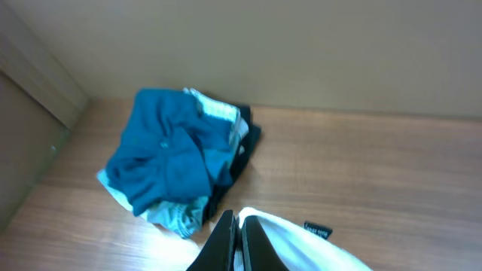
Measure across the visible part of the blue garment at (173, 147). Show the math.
True size ≈ 24.3 cm
Endpoints: (148, 207), (195, 97)
Size in pixels = √((195 − 148)² + (207 − 97)²) = 120 px
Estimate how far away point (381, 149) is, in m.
0.525
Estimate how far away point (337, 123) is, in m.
0.575
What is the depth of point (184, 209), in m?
0.439
